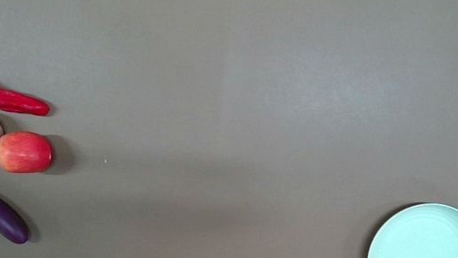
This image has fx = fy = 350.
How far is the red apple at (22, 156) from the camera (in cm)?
58.9
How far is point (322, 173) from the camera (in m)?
0.642
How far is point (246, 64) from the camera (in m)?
0.609
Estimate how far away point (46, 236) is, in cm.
65.8
